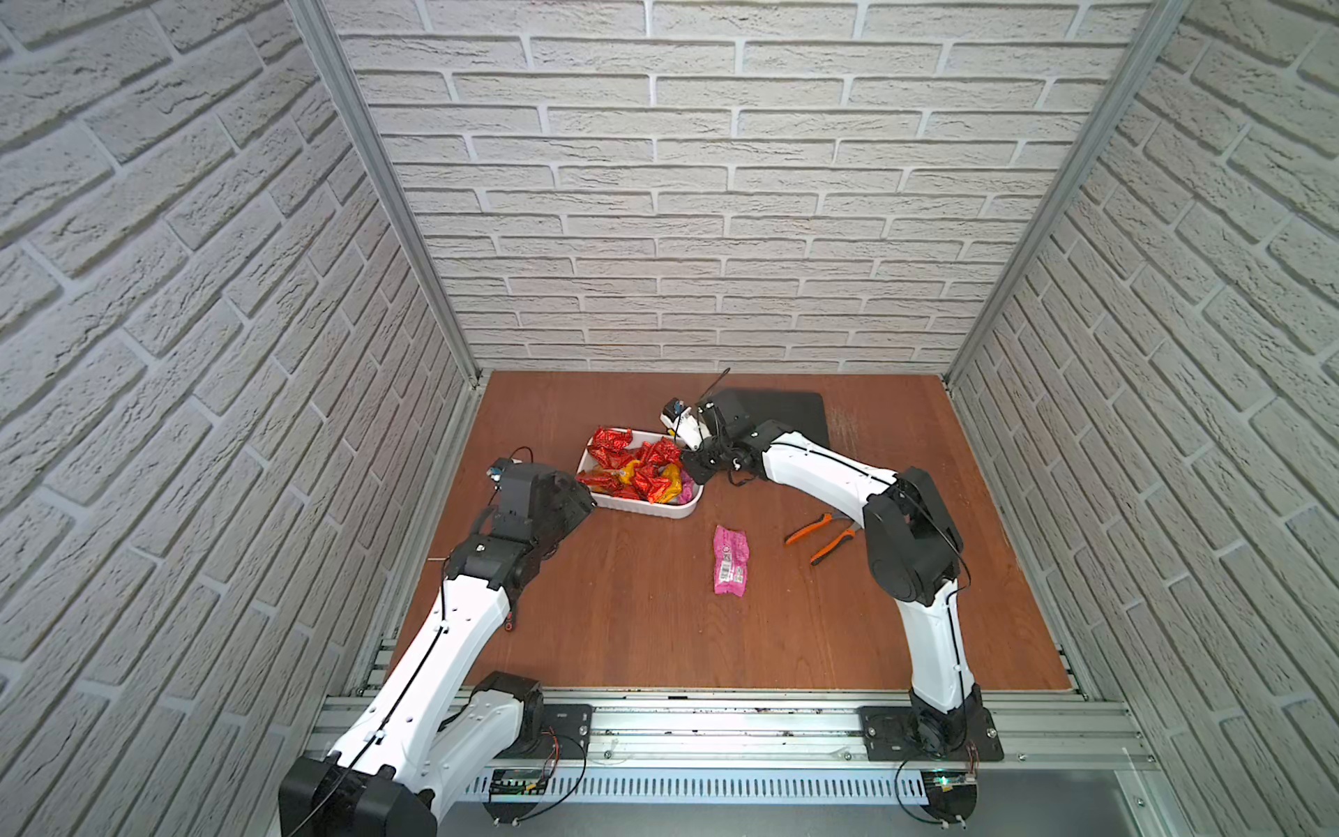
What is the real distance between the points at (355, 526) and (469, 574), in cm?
44.9
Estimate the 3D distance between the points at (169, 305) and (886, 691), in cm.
105.4
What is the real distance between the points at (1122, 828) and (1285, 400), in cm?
61.6
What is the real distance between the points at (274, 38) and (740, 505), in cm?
99.3
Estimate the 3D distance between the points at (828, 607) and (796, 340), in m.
0.61
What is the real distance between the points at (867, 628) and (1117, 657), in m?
0.38
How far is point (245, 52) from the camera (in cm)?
62.0
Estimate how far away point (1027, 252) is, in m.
0.98
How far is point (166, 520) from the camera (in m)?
0.53
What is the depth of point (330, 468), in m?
0.77
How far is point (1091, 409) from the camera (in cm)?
84.7
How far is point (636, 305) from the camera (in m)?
1.12
